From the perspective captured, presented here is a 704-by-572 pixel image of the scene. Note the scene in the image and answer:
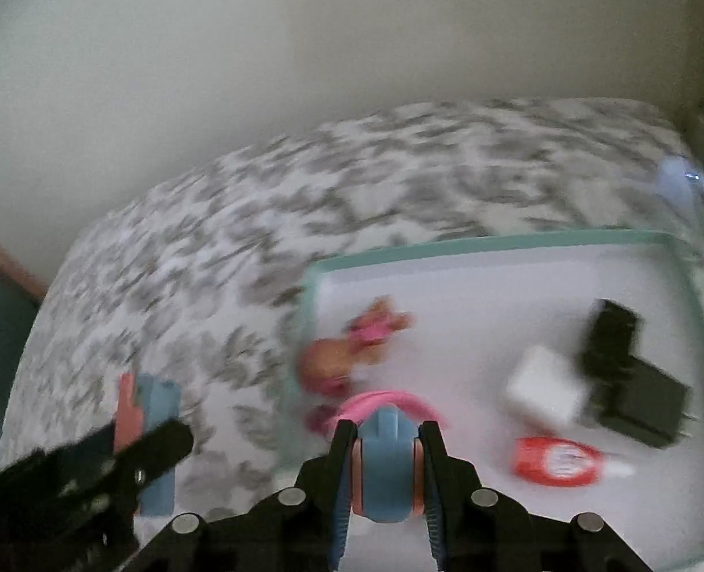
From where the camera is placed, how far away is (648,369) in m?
0.146

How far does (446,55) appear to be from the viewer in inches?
16.31

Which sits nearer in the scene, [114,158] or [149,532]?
[149,532]

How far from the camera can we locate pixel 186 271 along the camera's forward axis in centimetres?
40.6

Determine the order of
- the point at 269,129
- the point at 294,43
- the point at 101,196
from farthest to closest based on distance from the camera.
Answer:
the point at 101,196
the point at 269,129
the point at 294,43

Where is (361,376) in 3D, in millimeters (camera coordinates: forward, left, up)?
(243, -6, -64)

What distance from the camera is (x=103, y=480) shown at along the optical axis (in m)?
0.083

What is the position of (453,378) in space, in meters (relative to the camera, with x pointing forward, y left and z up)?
(0.218, -0.066, -0.060)

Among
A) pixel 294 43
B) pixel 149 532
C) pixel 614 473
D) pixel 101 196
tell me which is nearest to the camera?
pixel 614 473

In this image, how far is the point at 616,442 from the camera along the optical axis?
0.505 feet

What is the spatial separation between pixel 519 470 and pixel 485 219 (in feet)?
0.687

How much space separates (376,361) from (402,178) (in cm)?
21.6

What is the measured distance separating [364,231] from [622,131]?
0.342m

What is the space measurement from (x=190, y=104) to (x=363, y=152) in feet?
1.203

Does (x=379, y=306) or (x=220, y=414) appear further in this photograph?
(x=220, y=414)

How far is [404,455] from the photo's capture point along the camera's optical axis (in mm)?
97

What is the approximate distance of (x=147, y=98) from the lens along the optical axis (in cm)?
51.5

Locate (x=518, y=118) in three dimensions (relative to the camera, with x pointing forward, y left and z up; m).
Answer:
(0.364, -0.196, 0.214)

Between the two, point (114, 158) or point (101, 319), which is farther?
point (114, 158)

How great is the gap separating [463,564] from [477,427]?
6.04 inches

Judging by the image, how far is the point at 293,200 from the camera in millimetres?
396

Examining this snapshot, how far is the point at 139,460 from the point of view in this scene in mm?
103

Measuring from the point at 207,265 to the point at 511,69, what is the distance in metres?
0.487
